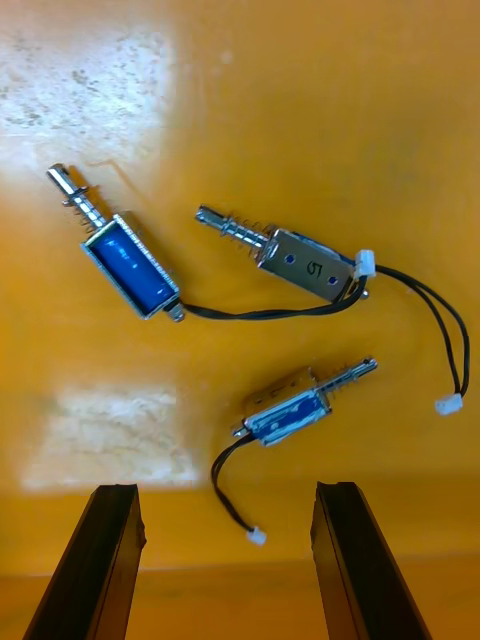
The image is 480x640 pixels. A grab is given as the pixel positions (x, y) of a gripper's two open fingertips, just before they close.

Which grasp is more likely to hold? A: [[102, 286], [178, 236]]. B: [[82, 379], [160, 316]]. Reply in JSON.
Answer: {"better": "A", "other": "finger_hits_object"}

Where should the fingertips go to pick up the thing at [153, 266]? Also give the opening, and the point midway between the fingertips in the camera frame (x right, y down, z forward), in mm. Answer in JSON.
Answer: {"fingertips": [[102, 301], [190, 230]], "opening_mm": 39, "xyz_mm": [-28, -14, 131]}

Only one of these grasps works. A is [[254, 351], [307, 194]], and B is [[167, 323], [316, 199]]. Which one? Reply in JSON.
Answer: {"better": "A", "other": "blocked"}

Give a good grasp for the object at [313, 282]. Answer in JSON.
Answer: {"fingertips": [[254, 348], [290, 192]]}

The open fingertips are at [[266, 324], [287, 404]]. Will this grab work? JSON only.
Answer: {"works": false, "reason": "finger_hits_object"}

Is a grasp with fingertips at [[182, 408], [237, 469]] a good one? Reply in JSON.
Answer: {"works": false, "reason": "misses"}

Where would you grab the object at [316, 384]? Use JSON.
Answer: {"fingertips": [[275, 358], [319, 429]]}

